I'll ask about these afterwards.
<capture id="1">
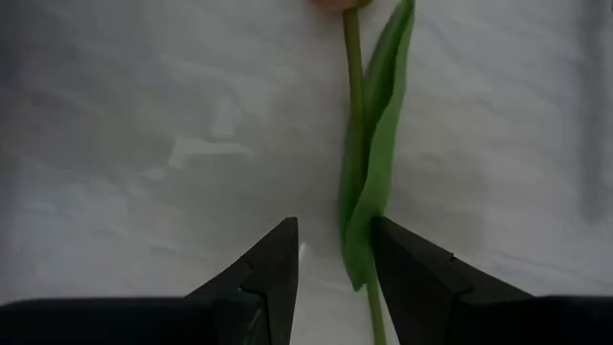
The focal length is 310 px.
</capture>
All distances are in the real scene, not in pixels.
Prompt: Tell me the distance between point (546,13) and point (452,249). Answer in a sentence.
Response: Measured in 3D, the distance from point (546,13) to point (452,249) is 0.091 m.

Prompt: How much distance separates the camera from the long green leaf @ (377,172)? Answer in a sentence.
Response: In this image, the depth of the long green leaf @ (377,172) is roughly 0.110 m.

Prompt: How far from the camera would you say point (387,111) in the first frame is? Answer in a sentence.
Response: Looking through the camera, point (387,111) in the first frame is about 0.106 m away.

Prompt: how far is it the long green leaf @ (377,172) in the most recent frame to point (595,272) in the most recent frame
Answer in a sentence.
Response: The segment joining the long green leaf @ (377,172) in the most recent frame and point (595,272) in the most recent frame has a length of 0.102 m.

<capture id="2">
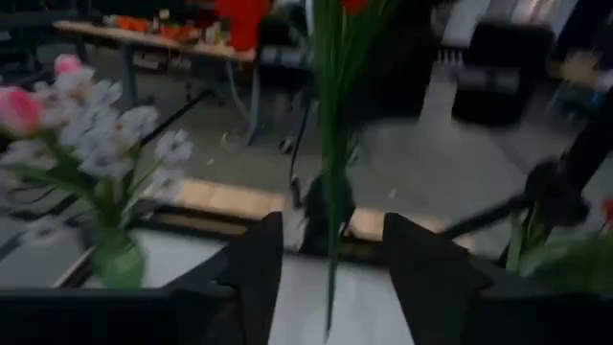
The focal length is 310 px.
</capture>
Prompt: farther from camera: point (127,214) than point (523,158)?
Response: no

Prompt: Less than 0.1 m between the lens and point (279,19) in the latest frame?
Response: no

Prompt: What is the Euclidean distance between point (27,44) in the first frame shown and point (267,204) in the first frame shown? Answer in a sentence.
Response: The vector from point (27,44) in the first frame shown to point (267,204) in the first frame shown has a length of 0.103 m.

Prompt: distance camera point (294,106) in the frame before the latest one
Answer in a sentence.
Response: The depth of point (294,106) in the frame before the latest one is 0.114 m.

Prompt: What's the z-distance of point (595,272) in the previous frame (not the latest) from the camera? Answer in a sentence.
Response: By my estimate, point (595,272) in the previous frame (not the latest) is 0.125 m from the camera.

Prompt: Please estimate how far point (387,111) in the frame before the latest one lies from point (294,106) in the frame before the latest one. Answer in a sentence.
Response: The distance separating point (387,111) in the frame before the latest one and point (294,106) in the frame before the latest one is roughly 0.033 m.

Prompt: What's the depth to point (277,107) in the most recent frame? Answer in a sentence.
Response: The distance from the camera to point (277,107) in the most recent frame is 3.548 m.

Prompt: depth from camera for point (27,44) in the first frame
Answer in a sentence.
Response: Relative to the camera, point (27,44) in the first frame sits at a depth of 0.110 m.

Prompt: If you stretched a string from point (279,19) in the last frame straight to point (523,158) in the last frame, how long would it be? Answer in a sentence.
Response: In the real scene, point (279,19) in the last frame and point (523,158) in the last frame are separated by 4.062 m, point to point.

